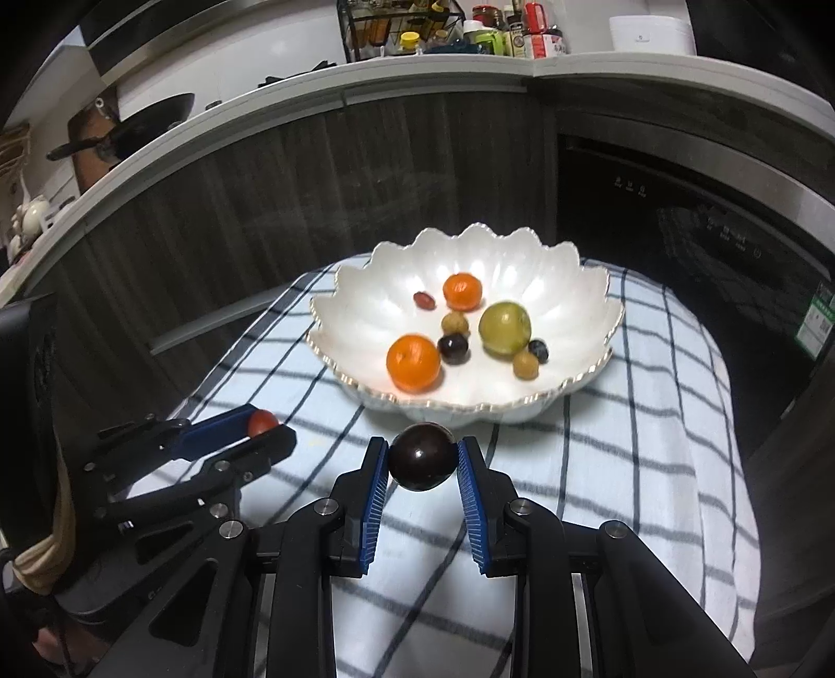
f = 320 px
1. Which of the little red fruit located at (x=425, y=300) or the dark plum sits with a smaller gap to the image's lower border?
the dark plum
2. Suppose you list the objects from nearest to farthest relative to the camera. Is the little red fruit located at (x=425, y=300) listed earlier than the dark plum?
no
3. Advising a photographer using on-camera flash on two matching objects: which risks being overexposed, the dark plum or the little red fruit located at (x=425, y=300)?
the dark plum
